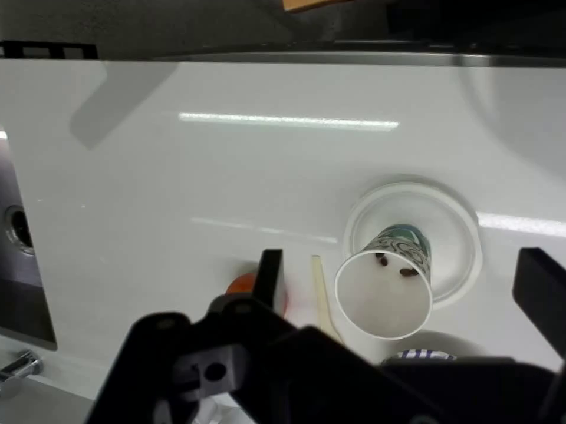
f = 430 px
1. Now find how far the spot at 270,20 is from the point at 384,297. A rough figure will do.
1.09 m.
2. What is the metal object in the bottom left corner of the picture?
Part of a faucet
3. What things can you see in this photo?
There is a patterned cup with small dark bits inside, a white plate, a pale stick-like utensil, an orange-red item, part of a sink and a black gripper on a white counter.
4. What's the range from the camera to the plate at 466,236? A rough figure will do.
0.43 m.
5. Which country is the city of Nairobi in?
Nairobi is in Kenya.
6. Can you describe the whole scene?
A black gripper reaches in from the bottom of the picture over a glossy white countertop. Several items sit near it towards the lower right, and a metal sink is partly visible on the left. Bright streaks of light reflect off the counter, and the area along the top edge is dark.
